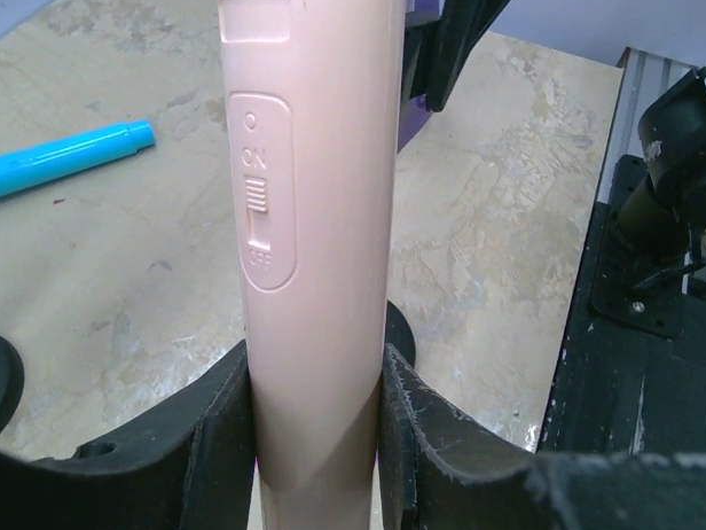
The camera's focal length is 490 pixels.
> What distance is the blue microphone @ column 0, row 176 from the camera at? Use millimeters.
The camera is 433 mm from the blue microphone @ column 0, row 176.
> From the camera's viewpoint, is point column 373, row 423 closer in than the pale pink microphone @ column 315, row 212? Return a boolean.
False
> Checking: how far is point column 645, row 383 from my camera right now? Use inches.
Around 15.0 in.
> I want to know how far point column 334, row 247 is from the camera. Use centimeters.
Roughly 9.5 cm.
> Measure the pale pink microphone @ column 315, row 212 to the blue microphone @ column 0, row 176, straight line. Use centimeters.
roughly 46.6 cm
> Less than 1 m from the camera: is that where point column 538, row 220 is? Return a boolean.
True
